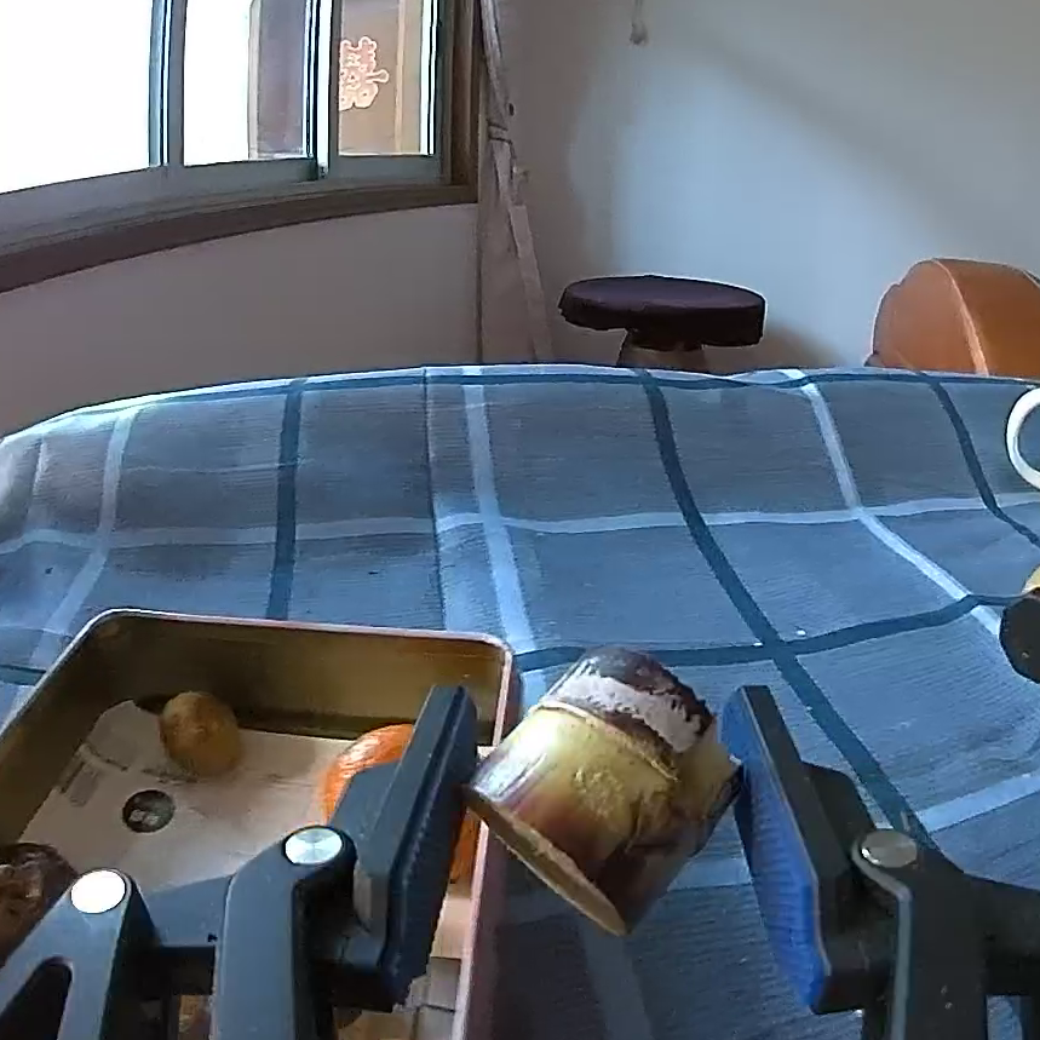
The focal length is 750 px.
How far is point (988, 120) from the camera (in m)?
1.929
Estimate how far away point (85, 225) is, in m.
0.982
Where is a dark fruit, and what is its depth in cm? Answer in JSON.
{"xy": [12, 896], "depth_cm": 12.4}
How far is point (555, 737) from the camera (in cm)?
9.6
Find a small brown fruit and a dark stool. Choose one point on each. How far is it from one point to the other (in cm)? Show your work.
Small brown fruit: at (200, 733), depth ~ 20.4 cm
Dark stool: at (662, 309), depth ~ 202.7 cm
Offset in the image plane ~ 71.3 cm
Depth offset = 202.7 - 20.4 = 182.3 cm
Straight-line distance = sqrt(offset in the image plane**2 + depth offset**2) = sqrt(71.3**2 + 182.3**2) = 195.7 cm
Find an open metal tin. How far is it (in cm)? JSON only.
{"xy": [297, 642], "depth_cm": 21.9}
